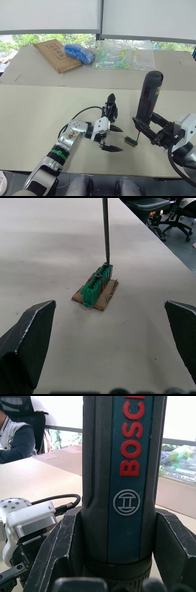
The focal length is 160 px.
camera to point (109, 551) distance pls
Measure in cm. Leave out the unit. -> 7.3
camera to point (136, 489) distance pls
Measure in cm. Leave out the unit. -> 6.6
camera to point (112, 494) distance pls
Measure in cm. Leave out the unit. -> 6.5
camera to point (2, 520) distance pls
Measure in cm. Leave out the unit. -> 22.6
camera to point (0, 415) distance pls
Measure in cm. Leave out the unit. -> 118.1
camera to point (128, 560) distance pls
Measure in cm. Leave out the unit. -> 7.4
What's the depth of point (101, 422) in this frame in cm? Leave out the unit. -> 6.0
